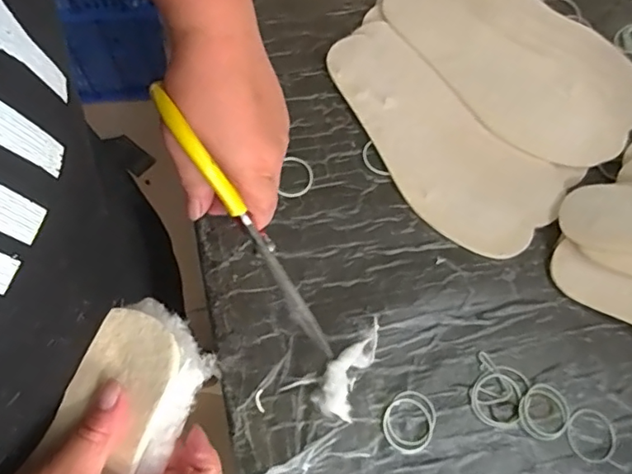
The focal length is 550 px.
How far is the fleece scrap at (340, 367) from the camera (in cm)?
45.5
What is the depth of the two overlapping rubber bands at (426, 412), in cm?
45.0
